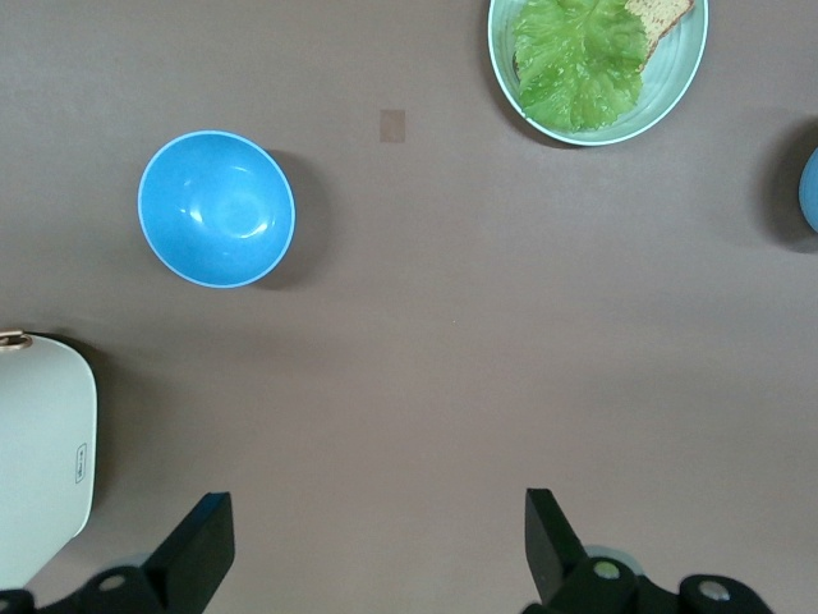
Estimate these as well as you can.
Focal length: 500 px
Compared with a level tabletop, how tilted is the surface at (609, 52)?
Roughly 35 deg
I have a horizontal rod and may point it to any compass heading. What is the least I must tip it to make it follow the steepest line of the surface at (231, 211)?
Roughly 1 deg
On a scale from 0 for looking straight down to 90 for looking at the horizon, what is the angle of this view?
Roughly 13 deg
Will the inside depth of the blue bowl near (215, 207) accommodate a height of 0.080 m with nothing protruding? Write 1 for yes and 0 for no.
0
